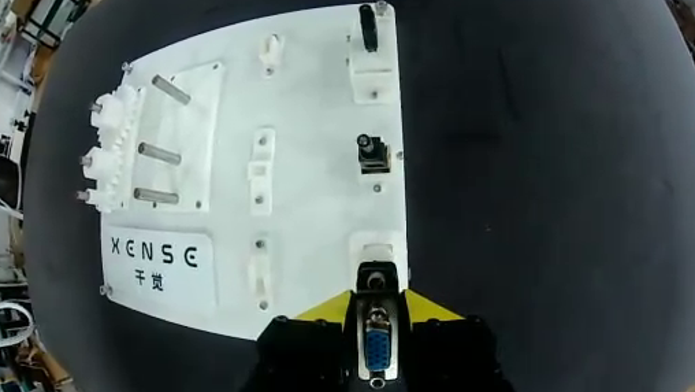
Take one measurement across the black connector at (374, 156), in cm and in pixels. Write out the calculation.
Real size ≈ 2.1 cm
Edges: (374, 136), (374, 173)
Size in the image = 173 − 136 = 37 px
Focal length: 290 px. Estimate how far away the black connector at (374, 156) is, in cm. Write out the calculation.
Depth = focal length × real size ÷ size in the image = 290 × 2.1 ÷ 37 = 16.5 cm
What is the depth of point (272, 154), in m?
0.184
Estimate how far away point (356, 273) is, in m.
0.175
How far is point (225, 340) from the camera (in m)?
0.172
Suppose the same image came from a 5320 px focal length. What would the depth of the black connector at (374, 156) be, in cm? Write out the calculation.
Depth = focal length × real size ÷ size in the image = 5320 × 2.1 ÷ 37 = 301.9 cm
